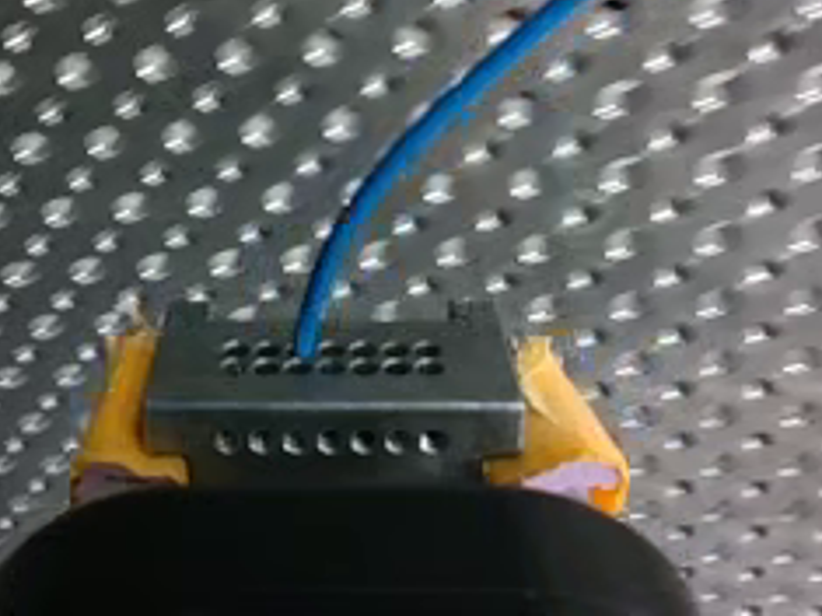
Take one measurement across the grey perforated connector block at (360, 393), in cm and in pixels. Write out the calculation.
Actual span: about 4.0 cm
Endpoints: (148, 396), (519, 392)
Span in the image = sqrt((519 - 148)^2 + (396 - 392)^2) = 371 px
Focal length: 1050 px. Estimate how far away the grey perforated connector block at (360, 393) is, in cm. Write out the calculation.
Distance from the camera = focal length * actual span / span in the image = 1050 * 4.0 / 371 = 11.3 cm
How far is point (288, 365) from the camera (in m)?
0.119
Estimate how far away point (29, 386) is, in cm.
31.8
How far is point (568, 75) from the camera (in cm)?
22.4
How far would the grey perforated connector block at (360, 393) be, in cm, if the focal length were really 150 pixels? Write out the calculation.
Distance from the camera = focal length * actual span / span in the image = 150 * 4.0 / 371 = 1.6 cm
